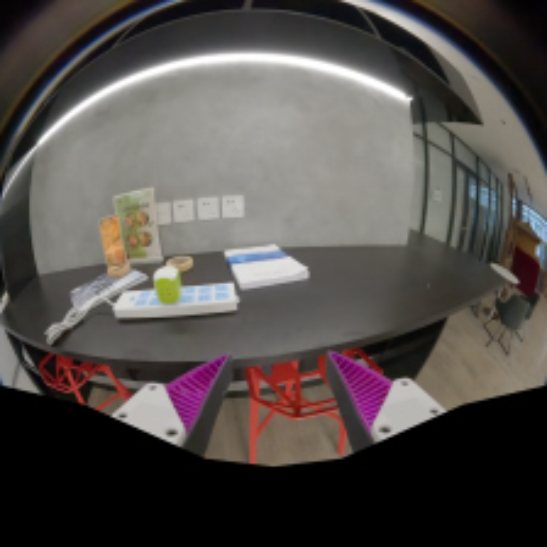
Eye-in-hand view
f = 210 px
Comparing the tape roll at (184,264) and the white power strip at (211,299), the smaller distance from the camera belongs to the white power strip.
